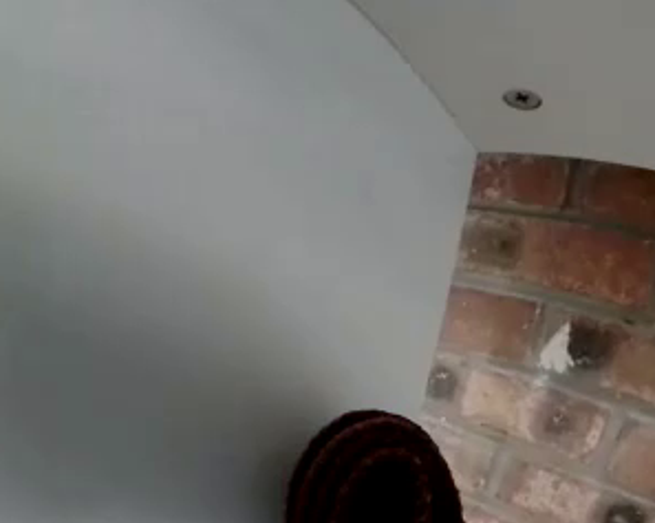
### What distance is point [647, 155] from the camera at (inches)? Answer in JSON.
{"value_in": 4.4}

### quick q: point [428, 164] farther from cam than point [611, 272]? Answer in JSON.
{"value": false}

### So how far away from us is point [455, 294] in this picture (inches)? Answer in JSON.
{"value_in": 10.1}

### What's the camera's distance to point [424, 411] (inches)? Answer in JSON.
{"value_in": 10.0}

### Can you tell how far point [519, 329] is from the camera (inches)? Answer in JSON.
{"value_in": 8.5}

### Report the depth value at point [623, 144]. [inches] Answer in JSON.
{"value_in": 4.5}

